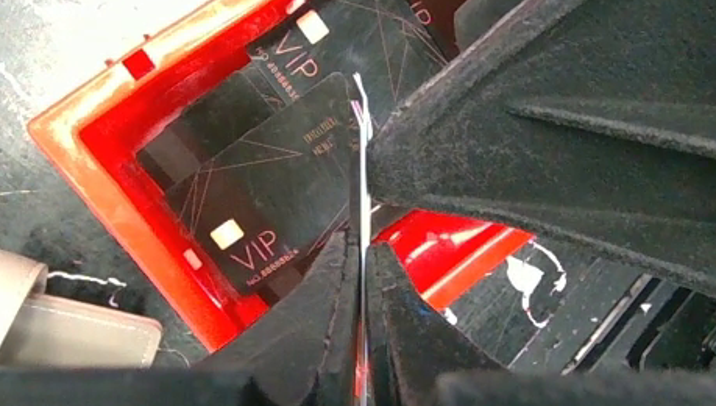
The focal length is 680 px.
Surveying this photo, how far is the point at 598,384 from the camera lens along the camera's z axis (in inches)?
1.32

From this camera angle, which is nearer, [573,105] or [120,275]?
[573,105]

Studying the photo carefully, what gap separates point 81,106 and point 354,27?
11.6 cm

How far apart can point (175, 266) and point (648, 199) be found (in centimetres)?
13.4

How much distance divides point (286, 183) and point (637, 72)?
7.19 inches

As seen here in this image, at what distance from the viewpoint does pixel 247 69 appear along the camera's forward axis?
10.22 inches

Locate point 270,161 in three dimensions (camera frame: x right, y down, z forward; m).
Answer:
(-0.034, -0.017, 0.267)

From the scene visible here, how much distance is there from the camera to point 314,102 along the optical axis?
263 millimetres

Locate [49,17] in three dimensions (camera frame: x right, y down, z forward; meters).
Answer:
(-0.116, -0.069, 0.251)

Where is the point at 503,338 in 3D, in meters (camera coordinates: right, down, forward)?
(0.068, 0.062, 0.315)

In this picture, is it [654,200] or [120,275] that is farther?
[120,275]

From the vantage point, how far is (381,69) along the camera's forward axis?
26.7 centimetres

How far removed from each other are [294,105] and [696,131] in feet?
0.60

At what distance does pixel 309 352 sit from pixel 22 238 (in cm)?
21.1

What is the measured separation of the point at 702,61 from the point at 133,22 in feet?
0.71

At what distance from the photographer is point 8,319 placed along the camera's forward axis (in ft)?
0.68

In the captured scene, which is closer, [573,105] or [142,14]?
[573,105]

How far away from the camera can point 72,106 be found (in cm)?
18.3

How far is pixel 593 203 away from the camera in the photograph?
0.384 feet

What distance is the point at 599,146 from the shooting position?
111 millimetres

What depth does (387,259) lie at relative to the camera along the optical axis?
130mm

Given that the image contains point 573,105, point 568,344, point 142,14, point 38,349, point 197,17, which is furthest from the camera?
point 568,344

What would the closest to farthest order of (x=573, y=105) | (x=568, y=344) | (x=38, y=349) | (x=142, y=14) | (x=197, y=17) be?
(x=573, y=105), (x=197, y=17), (x=38, y=349), (x=142, y=14), (x=568, y=344)
